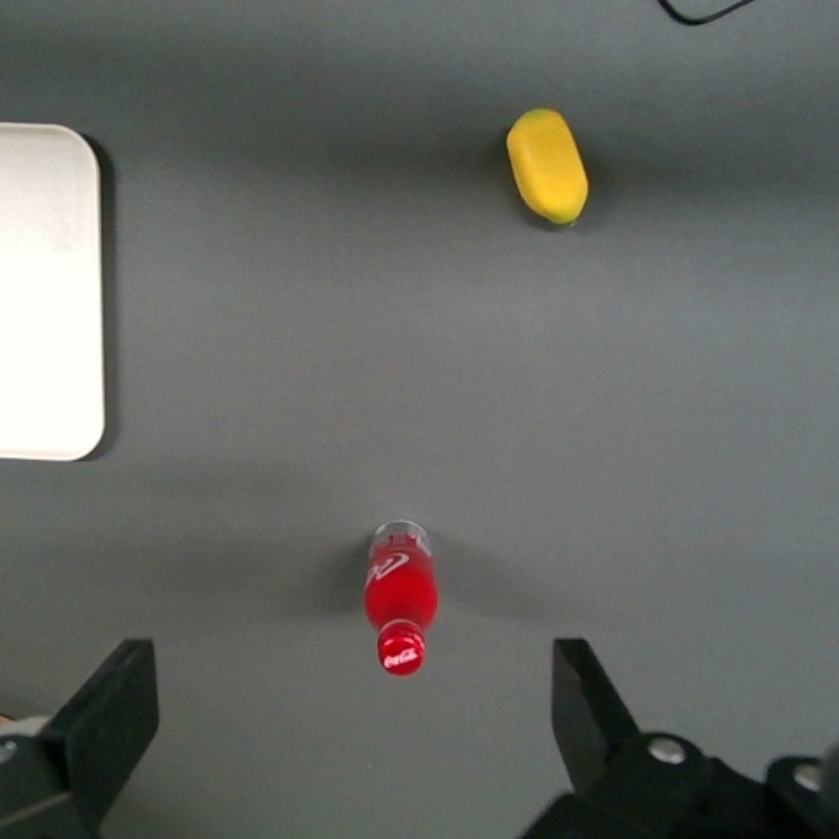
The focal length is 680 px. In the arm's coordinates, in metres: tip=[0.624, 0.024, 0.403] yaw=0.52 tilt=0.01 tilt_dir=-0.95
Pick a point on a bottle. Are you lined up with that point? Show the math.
Bottle: at (399, 596)
Where the gripper would land: (379, 414)
Gap right in the picture ≈ 0.013 m
Gap up in the picture ≈ -0.104 m
Picture right, in the arm's axes = (cos(yaw), sin(yaw)) = (cos(0.52), sin(0.52)) = (0.868, 0.497)
Picture up, in the arm's axes = (-sin(yaw), cos(yaw)) = (-0.497, 0.868)
Move = gap right * picture right + gap up * picture up = 0.013 * (0.868, 0.497) + (-0.104) * (-0.497, 0.868) = (0.063, -0.084) m
Goal = tip + move = (0.624, 0.024) + (0.063, -0.084) = (0.687, -0.060) m
Length of the move = sqrt(0.063^2 + (-0.084)^2) = 0.105 m
Lined up (within 0.02 m)? 0.105 >= 0.02, so no
